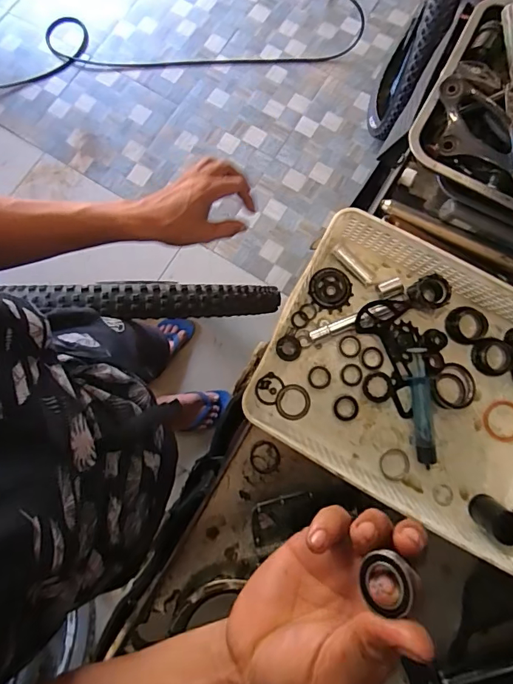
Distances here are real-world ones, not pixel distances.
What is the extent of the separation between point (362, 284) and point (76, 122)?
1.404 metres

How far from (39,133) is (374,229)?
1.417m

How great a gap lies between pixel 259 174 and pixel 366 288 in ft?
3.494

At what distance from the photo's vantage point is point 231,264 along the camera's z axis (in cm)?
143.6

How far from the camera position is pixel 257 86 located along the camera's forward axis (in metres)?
1.458

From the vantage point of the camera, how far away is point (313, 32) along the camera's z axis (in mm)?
1464

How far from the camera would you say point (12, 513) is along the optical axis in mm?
291

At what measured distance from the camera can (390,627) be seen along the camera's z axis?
0.247m

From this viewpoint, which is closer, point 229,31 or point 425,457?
point 425,457

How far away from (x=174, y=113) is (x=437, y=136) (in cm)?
121.7

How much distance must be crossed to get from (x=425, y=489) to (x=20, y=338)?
0.446 meters

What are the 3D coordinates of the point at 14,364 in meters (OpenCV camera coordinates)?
(-0.183, 0.010, 0.346)

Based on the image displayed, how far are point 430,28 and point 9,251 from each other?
1039 mm

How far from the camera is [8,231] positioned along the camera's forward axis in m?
0.434

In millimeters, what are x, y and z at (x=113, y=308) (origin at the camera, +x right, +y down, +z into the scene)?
(-240, -70, 755)

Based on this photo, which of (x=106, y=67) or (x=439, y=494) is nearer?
(x=439, y=494)

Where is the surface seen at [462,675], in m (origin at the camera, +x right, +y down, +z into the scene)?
(0.208, 0.324, 0.512)

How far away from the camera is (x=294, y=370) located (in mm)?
529

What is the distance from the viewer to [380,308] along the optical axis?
1.681ft

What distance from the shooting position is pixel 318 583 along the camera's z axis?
31.7cm
